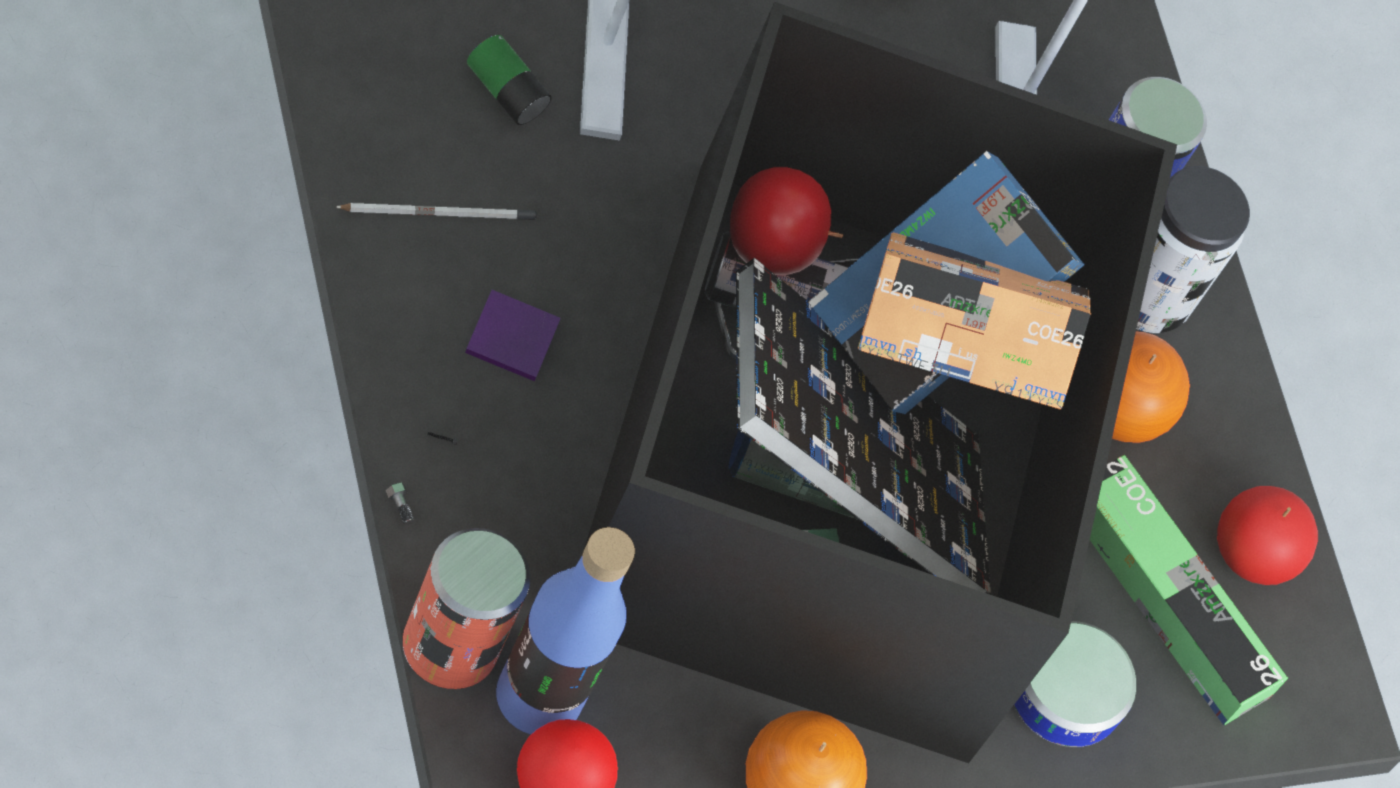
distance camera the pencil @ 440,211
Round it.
268 cm

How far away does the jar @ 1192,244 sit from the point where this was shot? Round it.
268 cm

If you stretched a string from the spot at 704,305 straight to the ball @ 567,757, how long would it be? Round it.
41 cm

